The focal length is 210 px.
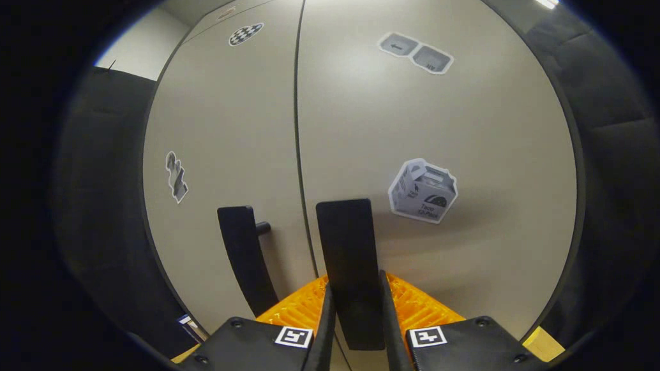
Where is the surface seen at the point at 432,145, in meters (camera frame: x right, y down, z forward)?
(0.069, -0.031, 0.125)

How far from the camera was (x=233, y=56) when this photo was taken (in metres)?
0.170

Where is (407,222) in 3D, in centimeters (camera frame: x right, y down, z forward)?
(5.2, 2.8, 12.9)

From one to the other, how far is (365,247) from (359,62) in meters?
0.154

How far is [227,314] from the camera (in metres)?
0.172

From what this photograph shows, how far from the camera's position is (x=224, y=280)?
0.168m

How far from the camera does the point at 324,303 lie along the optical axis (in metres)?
0.097

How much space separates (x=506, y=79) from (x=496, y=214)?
0.137m

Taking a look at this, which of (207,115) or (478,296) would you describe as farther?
(207,115)

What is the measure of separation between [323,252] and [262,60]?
198 millimetres

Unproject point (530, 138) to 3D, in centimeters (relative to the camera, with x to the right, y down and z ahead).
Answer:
(16.1, -4.6, 10.2)

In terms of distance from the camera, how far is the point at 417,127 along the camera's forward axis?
127 mm

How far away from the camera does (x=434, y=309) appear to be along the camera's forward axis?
0.075 metres

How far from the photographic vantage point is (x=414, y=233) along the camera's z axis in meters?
0.128

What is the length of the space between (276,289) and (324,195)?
0.103 metres

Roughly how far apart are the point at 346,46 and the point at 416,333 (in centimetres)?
22.1

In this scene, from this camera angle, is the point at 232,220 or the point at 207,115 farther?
the point at 207,115

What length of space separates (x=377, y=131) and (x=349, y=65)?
0.070 metres

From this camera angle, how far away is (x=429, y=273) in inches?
4.91

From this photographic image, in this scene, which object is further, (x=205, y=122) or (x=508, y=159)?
(x=205, y=122)

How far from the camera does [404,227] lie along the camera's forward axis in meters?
0.129
